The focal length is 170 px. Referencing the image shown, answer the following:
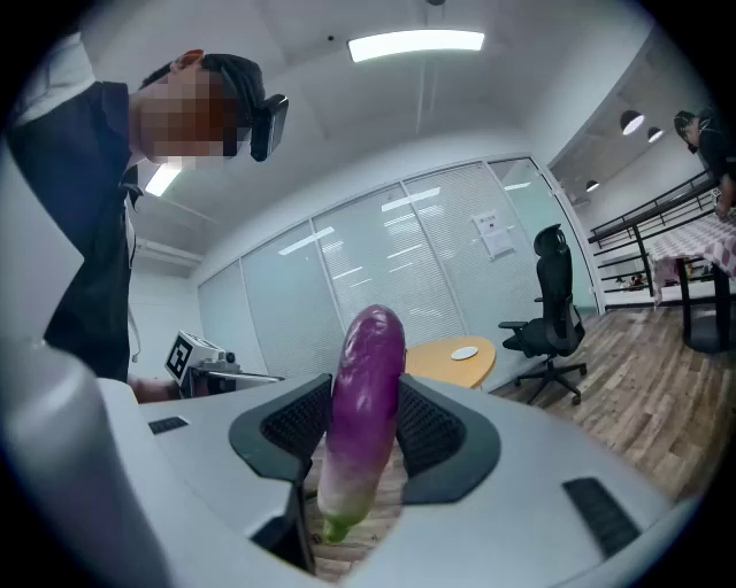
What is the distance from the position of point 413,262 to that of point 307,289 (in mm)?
1126

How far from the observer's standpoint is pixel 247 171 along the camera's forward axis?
2062 mm

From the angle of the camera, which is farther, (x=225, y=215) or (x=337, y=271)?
(x=225, y=215)

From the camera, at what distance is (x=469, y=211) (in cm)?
157.4

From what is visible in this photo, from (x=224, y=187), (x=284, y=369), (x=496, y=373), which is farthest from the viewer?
(x=224, y=187)

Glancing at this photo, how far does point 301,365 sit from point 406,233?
1774 mm

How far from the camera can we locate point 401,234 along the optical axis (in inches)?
65.86

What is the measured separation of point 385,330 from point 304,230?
2050 mm

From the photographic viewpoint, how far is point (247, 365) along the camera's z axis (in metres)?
1.902

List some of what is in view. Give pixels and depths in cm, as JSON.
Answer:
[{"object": "eggplant", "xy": [362, 414], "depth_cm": 9.2}]

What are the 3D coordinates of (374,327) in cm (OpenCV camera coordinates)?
(0.4, 2.3, 11.2)

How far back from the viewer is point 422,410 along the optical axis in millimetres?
73

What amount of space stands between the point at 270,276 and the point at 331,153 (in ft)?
5.817

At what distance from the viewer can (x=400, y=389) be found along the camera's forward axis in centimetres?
9.6

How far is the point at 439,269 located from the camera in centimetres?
158.2

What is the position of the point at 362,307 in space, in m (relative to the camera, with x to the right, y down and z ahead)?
(-0.054, 0.149, 1.686)

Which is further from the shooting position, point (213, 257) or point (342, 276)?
point (213, 257)

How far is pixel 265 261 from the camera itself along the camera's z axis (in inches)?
76.08
